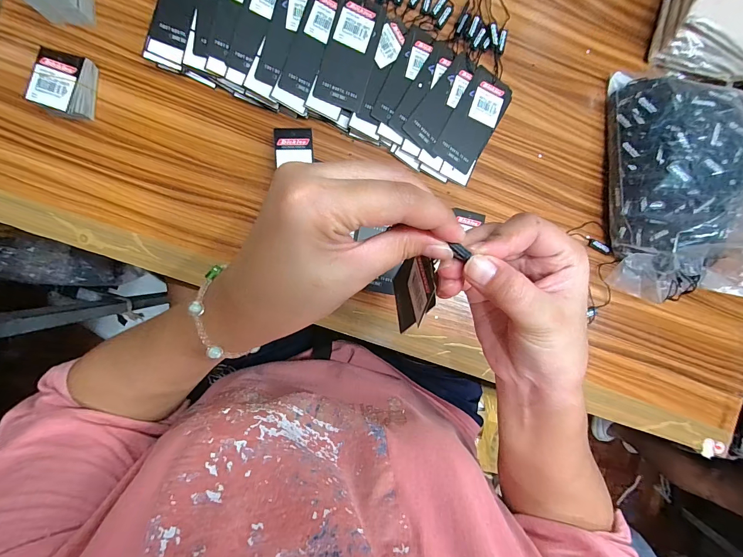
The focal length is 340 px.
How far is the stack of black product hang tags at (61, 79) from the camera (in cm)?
31.2
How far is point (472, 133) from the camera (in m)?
0.367
